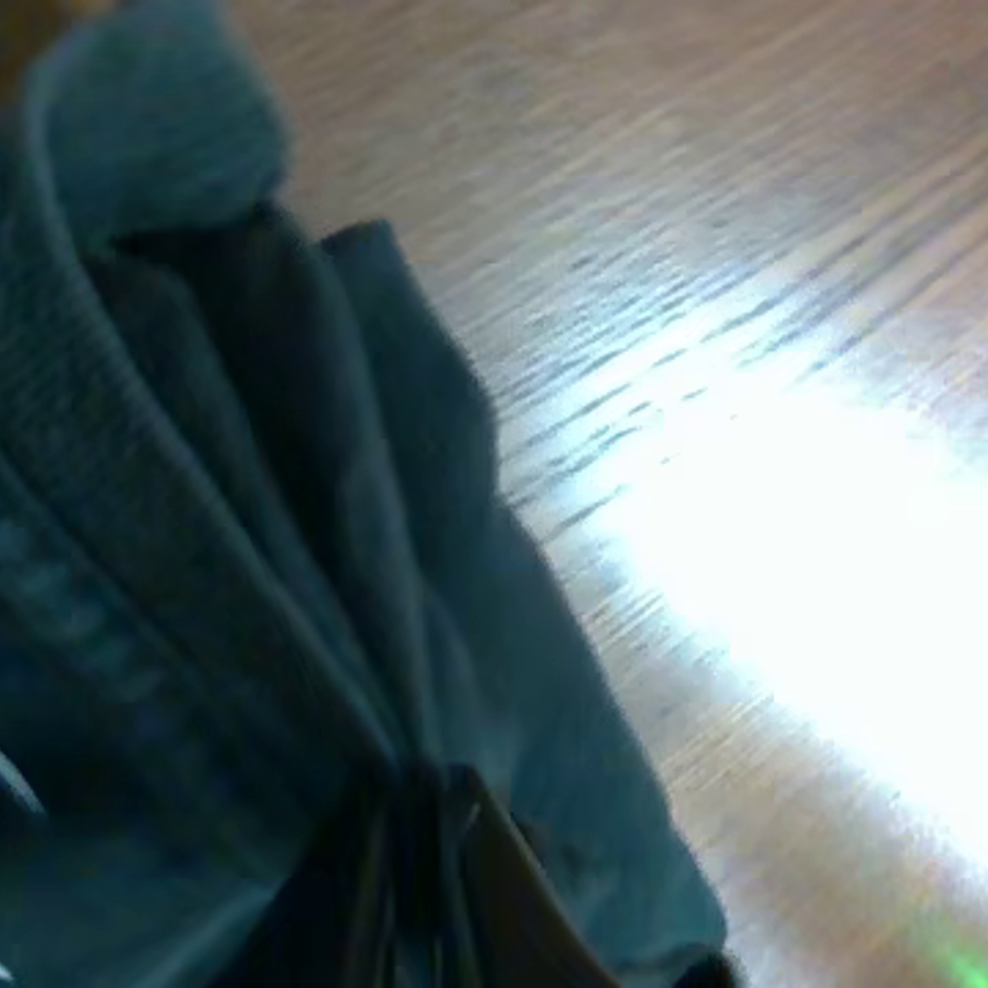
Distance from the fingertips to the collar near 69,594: 0.054 m.
